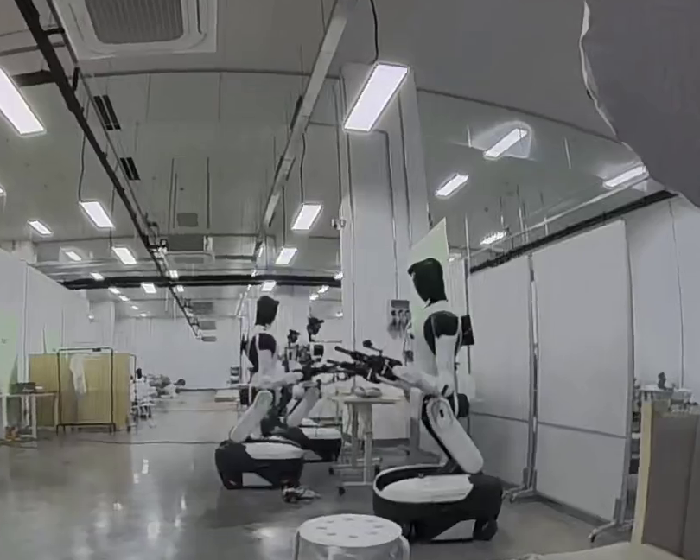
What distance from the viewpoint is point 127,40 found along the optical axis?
10.031ft

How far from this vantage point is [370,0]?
17.466 ft

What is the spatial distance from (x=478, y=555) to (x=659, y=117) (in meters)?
2.058

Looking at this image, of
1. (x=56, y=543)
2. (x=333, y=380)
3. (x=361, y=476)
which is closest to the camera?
(x=56, y=543)

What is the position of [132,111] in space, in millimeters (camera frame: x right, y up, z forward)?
(-3194, 2792, 6988)

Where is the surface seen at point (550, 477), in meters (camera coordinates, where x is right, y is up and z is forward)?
(1.427, -1.262, 3.035)

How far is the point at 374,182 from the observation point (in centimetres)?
655.2

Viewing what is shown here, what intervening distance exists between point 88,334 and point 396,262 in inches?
197.68

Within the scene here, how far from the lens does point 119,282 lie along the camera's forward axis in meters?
7.568

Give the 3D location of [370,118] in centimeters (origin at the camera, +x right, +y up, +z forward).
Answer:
(23.5, 162.7, 486.8)

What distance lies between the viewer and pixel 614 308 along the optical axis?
8.770 ft

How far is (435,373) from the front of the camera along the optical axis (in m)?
2.545

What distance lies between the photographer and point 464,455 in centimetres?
256.1

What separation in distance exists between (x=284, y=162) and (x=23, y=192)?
184.65 inches

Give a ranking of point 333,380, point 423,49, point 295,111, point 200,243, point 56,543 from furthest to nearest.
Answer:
1. point 200,243
2. point 295,111
3. point 423,49
4. point 333,380
5. point 56,543

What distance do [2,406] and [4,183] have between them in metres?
4.193

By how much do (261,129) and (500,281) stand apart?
494.1 centimetres

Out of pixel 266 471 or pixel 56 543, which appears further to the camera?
pixel 266 471

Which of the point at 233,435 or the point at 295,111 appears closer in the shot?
the point at 233,435

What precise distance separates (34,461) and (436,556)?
15.215 ft

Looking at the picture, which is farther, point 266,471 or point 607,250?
point 266,471

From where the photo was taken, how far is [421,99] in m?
7.371

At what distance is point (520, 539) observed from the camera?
236.6 cm
